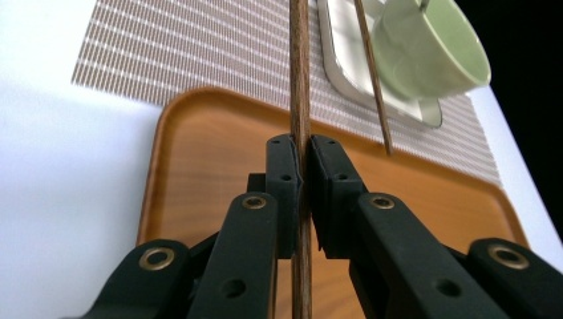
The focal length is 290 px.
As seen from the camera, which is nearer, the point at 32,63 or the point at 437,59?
the point at 32,63

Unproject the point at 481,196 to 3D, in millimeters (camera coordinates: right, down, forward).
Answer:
(216, 39, 310)

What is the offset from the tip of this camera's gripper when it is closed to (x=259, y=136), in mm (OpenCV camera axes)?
(-22, -15, 54)

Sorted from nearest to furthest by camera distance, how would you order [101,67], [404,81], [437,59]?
1. [101,67]
2. [437,59]
3. [404,81]

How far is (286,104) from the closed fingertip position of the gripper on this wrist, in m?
0.092

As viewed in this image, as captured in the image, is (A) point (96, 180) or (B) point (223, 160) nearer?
(A) point (96, 180)

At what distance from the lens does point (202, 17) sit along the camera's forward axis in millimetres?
177

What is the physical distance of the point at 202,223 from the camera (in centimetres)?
12.6

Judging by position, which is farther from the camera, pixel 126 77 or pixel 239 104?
pixel 239 104

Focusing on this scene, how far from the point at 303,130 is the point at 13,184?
0.336ft

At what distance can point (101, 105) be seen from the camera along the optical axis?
127 millimetres

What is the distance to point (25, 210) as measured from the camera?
0.099 m

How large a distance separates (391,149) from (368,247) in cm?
15.5

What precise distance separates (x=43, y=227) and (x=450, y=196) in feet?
0.970

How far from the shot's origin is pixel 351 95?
23.2 centimetres

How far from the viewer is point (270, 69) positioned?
0.196 m

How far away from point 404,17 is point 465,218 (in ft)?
0.621

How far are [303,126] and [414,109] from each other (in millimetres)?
235

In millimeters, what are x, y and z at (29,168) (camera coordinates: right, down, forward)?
(-91, 3, 103)

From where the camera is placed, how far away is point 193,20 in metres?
0.173

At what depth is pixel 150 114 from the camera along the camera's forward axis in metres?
0.138

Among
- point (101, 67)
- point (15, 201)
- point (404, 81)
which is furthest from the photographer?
point (404, 81)

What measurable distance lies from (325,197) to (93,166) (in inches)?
3.75

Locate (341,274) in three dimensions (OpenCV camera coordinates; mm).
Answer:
(34, 64, 160)

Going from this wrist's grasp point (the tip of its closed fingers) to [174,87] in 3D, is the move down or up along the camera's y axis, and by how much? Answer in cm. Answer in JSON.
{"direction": "up", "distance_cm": 4.0}

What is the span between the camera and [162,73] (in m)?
0.150

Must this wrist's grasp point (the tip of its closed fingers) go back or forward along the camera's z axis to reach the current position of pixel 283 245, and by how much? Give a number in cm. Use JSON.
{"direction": "back", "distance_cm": 3.5}
